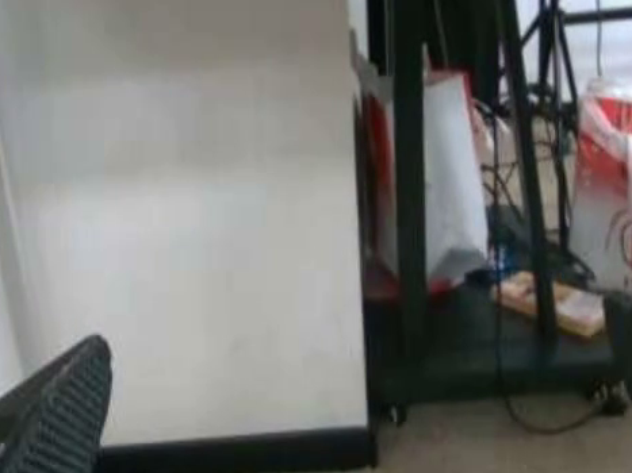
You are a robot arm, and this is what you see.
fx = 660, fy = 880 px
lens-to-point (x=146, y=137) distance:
0.828 meters.
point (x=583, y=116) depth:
1.326 meters.
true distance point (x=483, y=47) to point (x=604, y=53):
0.523 meters.
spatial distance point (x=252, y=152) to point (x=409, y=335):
0.351 meters.
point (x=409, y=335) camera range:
1.022 meters.
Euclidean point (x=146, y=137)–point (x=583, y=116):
0.897 meters.
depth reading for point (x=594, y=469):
0.893 meters.
